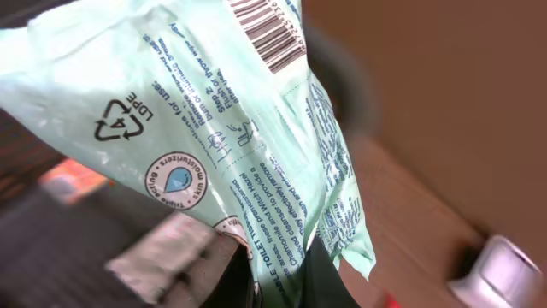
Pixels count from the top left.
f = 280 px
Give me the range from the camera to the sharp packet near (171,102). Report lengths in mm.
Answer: 81 millimetres.
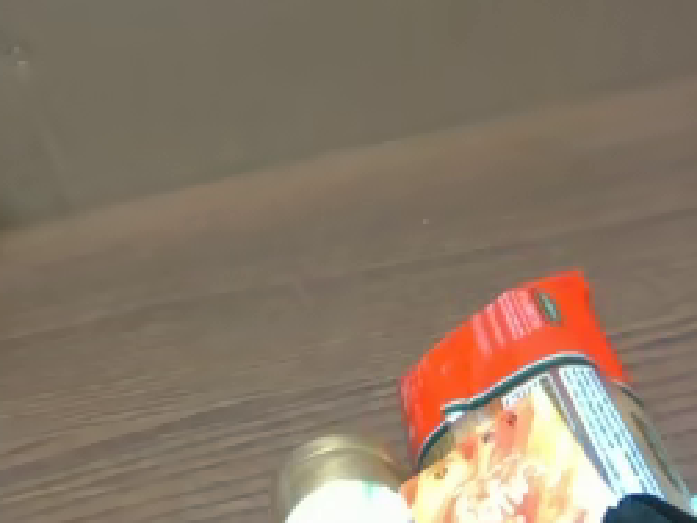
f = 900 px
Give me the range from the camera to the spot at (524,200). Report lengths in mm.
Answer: 533 millimetres.
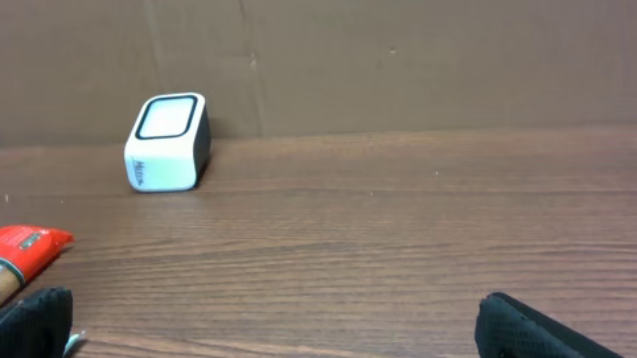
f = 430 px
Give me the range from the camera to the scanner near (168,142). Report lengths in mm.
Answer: 507 millimetres.
